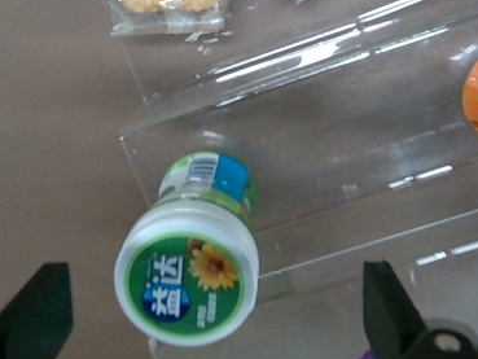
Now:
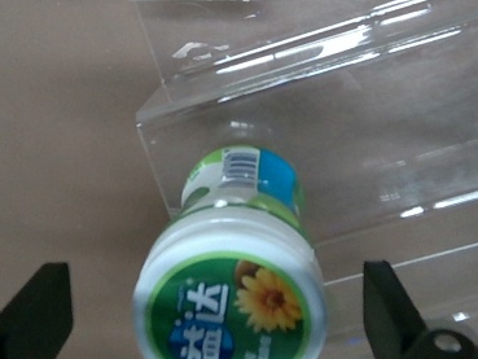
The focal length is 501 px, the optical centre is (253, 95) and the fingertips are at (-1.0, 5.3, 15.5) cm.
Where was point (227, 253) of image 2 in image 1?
[181, 233]
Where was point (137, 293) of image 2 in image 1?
[118, 265]
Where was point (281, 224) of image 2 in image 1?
[224, 212]
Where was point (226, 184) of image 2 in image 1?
[187, 183]
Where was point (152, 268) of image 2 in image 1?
[127, 247]
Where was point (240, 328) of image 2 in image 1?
[193, 288]
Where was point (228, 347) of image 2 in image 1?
[186, 302]
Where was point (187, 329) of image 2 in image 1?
[155, 290]
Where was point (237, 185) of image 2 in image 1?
[196, 184]
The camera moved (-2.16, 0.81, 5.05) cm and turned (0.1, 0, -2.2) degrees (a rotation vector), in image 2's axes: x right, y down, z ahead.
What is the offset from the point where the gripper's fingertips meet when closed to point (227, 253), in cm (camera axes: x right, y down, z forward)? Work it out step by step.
Match in image 1: (181, 233)
Lens distortion: small
Corrected for the turn = (181, 233) rotated by (-0.1, 0, 2.2) degrees = (176, 231)
Shift in x = 176 - 227 = -51 px
Pixels from centre = 176 - 253 = -77 px
Depth = (focal length · move right - pixels from centre · move ahead) / shift = (501 · (-2.16) - (-77) · 5.05) / (-51) = (-1082.16 - (-388.85)) / (-51) = -693.31 / (-51) = 13.6 cm
Right of the camera = (x - centre x) · depth / focal length = (227 - 253) · 13.6 / 501 = -0.7 cm
Down from the camera = (y - centre y) · depth / focal length = (253 - 95) · 13.6 / 501 = 4.3 cm
From the fingertips = (right, down, depth) - fingertips = (-0.7, 4.3, 13.6) - (-1.0, 5.3, 15.5) = (0.3, -1.0, -1.9) cm
If I closed now, would that point be between the fingertips? maybe
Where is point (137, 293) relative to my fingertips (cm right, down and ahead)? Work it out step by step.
Match in image 1: (118, 265)
Lens distortion: small
Corrected for the turn = (118, 265) rotated by (-0.1, 0, 2.2) degrees = (111, 261)
Shift in y = 261 - 293 = -32 px
Pixels from centre = 261 - 95 = 166 px
Depth = (focal length · move down - pixels from centre · move ahead) / shift = (501 · 0.81 - 166 · 5.05) / (-32) = (405.81 - 838.3) / (-32) = -432.49 / (-32) = 13.5 cm
Right of the camera = (x - centre x) · depth / focal length = (137 - 253) · 13.5 / 501 = -3.1 cm
Down from the camera = (y - centre y) · depth / focal length = (293 - 95) · 13.5 / 501 = 5.3 cm
From the fingertips = (right, down, depth) - fingertips = (-3.1, 5.3, 13.5) - (-1.0, 5.3, 15.5) = (-2.1, 0.0, -2.0) cm
If I closed now, would that point be between the fingertips? maybe
